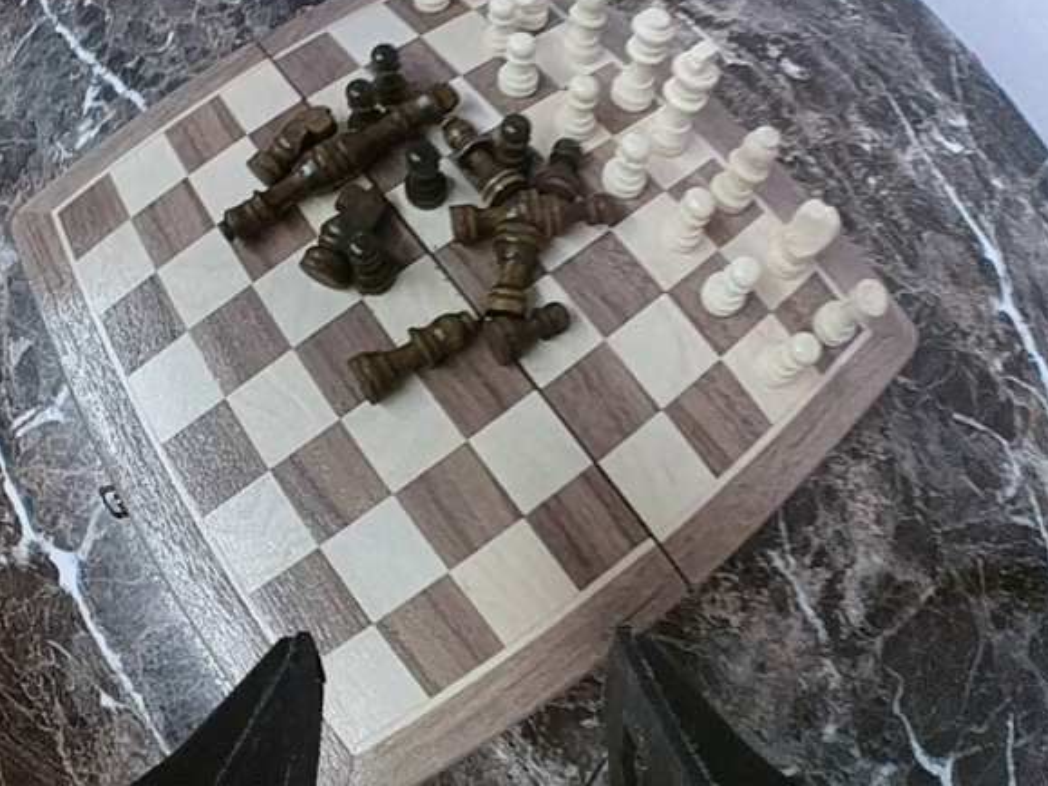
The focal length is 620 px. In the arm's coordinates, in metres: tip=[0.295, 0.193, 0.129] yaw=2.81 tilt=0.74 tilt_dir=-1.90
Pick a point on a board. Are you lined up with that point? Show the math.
Board: pixel (460, 533)
Spot straight below the gripper: (463, 607)
Offset right in the picture ≈ -0.001 m
Offset up in the picture ≈ 0.024 m
Picture right, in the arm's axes = (cos(yaw), sin(yaw)) = (cos(2.81), sin(2.81)) = (-0.946, 0.326)
Picture up, in the arm's axes = (-sin(yaw), cos(yaw)) = (-0.326, -0.946)
Move = offset right × picture right + offset up × picture up = -0.001 × (-0.946, 0.326) + 0.024 × (-0.326, -0.946) = (-0.007, -0.023) m
Target = tip + move = (0.295, 0.193) + (-0.007, -0.023) = (0.288, 0.170) m
Length of the move = √((-0.007)² + (-0.023)²) = 0.024 m
Lined up (within 0.02 m)? 0.024 ≥ 0.02, so no
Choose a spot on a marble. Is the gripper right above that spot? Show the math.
Marble: pixel (873, 640)
Spot straight below the gripper: (463, 607)
Offset right in the picture ≈ 0.168 m
Offset up in the picture ≈ -0.032 m
Picture right, in the arm's axes = (cos(yaw), sin(yaw)) = (cos(2.81), sin(2.81)) = (-0.946, 0.326)
Picture up, in the arm's axes = (-sin(yaw), cos(yaw)) = (-0.326, -0.946)
Move = offset right × picture right + offset up × picture up = 0.168 × (-0.946, 0.326) + (-0.032) × (-0.326, -0.946) = (-0.148, 0.085) m
Target = tip + move = (0.295, 0.193) + (-0.148, 0.085) = (0.147, 0.278) m
Length of the move = √((-0.148)² + 0.085²) = 0.171 m
Lined up (within 0.02 m)? 0.171 ≥ 0.02, so no
